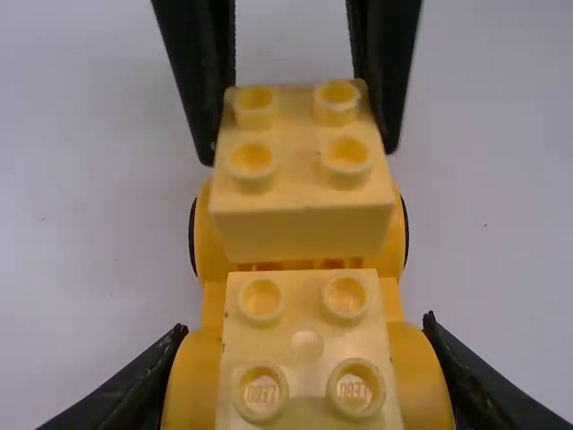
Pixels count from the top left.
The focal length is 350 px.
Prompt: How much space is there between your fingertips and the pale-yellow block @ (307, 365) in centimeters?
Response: 2.8

